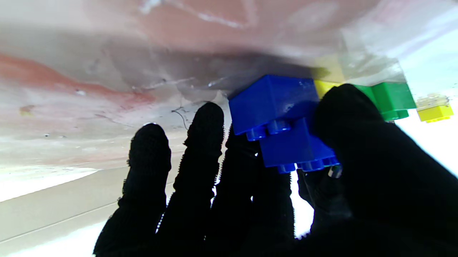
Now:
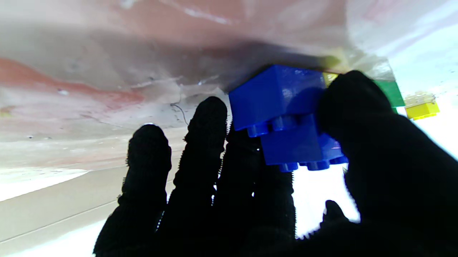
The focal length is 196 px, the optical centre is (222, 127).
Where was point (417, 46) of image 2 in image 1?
[428, 48]
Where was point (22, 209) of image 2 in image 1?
[34, 206]
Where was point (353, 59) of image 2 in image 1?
[362, 61]
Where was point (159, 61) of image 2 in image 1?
[172, 63]
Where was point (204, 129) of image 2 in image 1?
moved
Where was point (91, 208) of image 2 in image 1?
[100, 207]
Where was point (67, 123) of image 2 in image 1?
[82, 122]
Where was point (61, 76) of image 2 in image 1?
[79, 78]
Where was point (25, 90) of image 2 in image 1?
[46, 90]
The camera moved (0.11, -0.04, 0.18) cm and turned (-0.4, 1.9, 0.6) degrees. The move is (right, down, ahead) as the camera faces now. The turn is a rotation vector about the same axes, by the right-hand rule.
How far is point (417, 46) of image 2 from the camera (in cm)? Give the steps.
Same point in image 1: (428, 48)
Lens distortion: too large to triangulate
Depth by eye ≈ 8.6 cm
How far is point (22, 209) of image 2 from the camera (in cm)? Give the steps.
Same point in image 1: (34, 206)
Lens distortion: too large to triangulate
Depth by eye ≈ 30.1 cm
